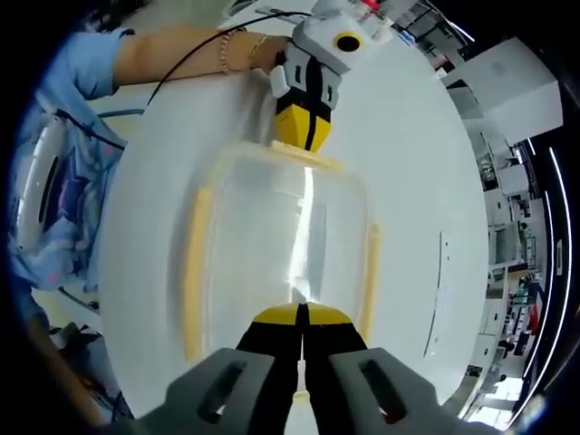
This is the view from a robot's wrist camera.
<question>Estimate the camera's range to pixel x=380, y=234. [cm]</question>
<answer>26.3</answer>
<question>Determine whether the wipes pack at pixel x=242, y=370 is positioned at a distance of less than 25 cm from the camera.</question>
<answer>Can't see any wipes pack.</answer>
<question>please estimate depth for the white table at pixel x=145, y=227
[cm]</question>
<answer>15.2</answer>
<question>How far away does the strip at pixel x=435, y=302 sit from the point where this was shot? [cm]</question>
<answer>31.5</answer>
